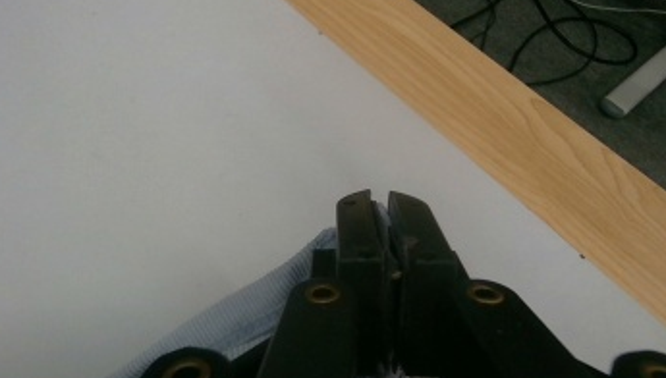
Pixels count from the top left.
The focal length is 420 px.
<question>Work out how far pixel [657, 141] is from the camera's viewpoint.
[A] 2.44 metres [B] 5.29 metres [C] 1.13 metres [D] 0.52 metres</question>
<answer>C</answer>
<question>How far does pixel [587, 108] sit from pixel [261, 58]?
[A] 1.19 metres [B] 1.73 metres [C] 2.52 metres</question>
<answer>A</answer>
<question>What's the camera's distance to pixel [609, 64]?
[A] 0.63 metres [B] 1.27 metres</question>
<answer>B</answer>
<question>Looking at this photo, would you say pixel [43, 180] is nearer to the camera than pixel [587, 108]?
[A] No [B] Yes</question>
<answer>B</answer>
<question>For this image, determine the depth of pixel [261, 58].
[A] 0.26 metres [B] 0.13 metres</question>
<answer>A</answer>
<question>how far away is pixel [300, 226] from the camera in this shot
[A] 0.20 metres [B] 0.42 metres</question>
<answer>A</answer>
